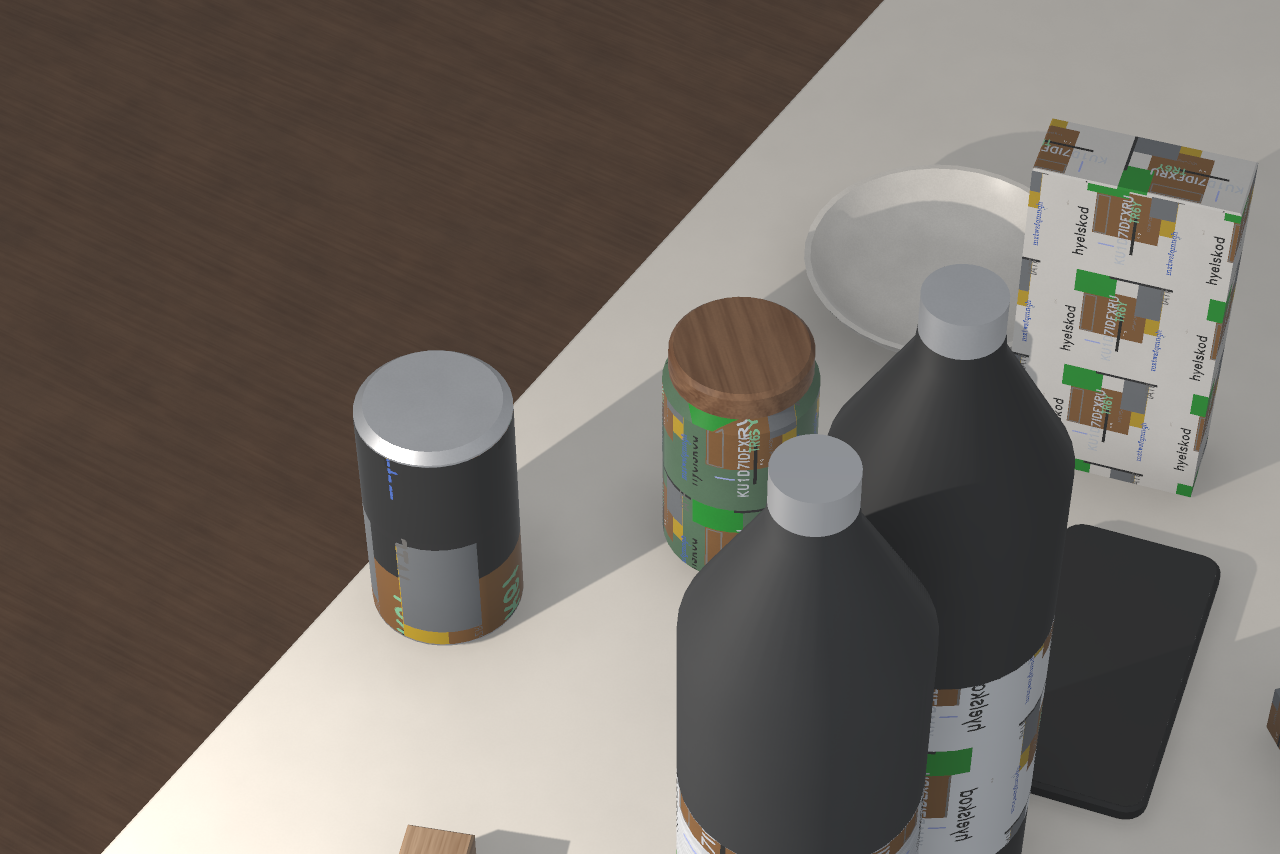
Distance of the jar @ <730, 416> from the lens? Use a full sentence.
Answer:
The range from the camera to the jar @ <730, 416> is 1.27 m.
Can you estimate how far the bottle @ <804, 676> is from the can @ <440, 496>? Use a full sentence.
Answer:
Measured point to point, the can @ <440, 496> and the bottle @ <804, 676> are 0.30 m apart.
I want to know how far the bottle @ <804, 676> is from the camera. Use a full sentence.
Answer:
Relative to the camera, the bottle @ <804, 676> sits at a depth of 0.99 m.
